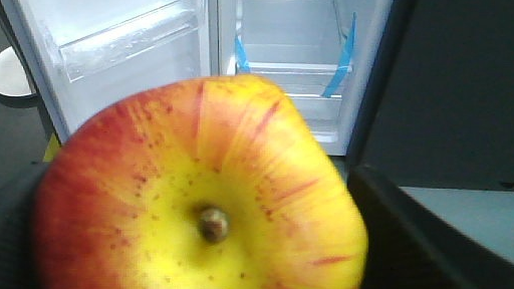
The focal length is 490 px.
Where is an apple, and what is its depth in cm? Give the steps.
Position in the image: (196, 212)
Edges: (35, 203), (353, 203)
Apparent size = 353 - 35 = 318 px
Actual size ~ 6.2 cm
Depth = focal length * actual size / apparent size = 490 * 6.2 / 318 = 9.6 cm
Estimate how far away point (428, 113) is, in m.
1.172
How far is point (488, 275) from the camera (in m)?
0.072
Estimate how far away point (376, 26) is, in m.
1.095
